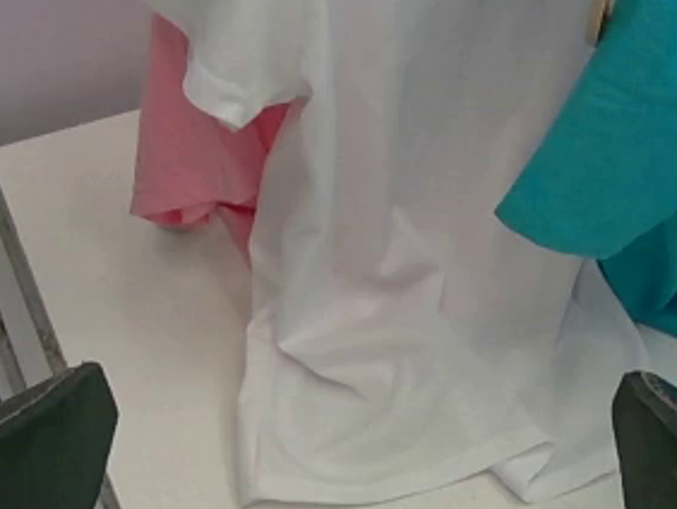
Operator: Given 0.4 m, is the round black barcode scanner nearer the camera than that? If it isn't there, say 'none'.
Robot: none
Operator: Which of point [385, 279] and point [476, 6] is at the front, depth-wise?
Robot: point [476, 6]
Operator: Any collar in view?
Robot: no
Operator: From where this photo was taken, how far away is the pink garment in metres? If it isn't there, say 'none'.
Robot: 0.627 m
Operator: How far does point [6, 205] lie from the point of view of this shot in metres?
Robot: 0.828 m
